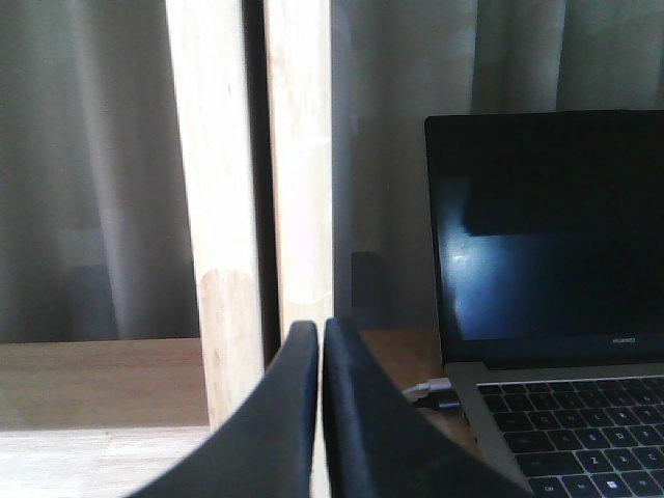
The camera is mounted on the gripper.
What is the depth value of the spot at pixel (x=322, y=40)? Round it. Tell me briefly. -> Estimated at 0.17 m.
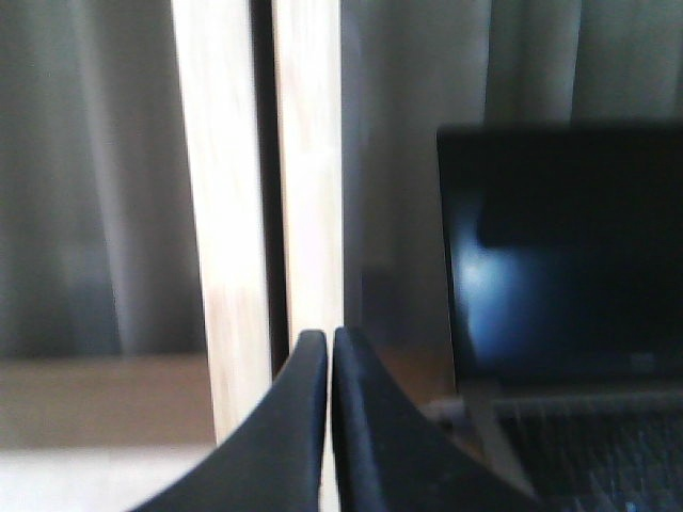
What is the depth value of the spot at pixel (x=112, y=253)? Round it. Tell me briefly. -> Estimated at 0.54 m.
